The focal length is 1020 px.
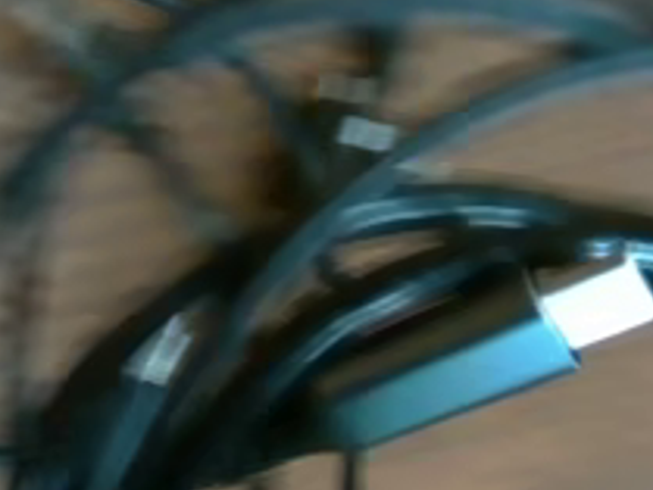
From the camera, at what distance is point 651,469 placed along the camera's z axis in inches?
15.03

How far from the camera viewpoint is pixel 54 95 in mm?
188

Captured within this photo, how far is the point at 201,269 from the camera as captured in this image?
221 millimetres

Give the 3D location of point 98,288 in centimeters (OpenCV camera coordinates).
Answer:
(-4.6, 0.9, 20.3)

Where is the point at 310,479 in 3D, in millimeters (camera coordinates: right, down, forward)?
(-4, 59, 261)

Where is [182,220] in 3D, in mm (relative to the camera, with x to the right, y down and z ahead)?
(-31, -5, 215)

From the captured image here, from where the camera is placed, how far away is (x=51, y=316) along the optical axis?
197 mm

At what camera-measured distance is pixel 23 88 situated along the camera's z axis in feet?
0.60

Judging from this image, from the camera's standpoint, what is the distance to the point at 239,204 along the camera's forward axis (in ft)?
0.74

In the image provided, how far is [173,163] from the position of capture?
21.0 centimetres

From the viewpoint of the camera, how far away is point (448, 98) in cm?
26.5

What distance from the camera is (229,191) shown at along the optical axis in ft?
0.73
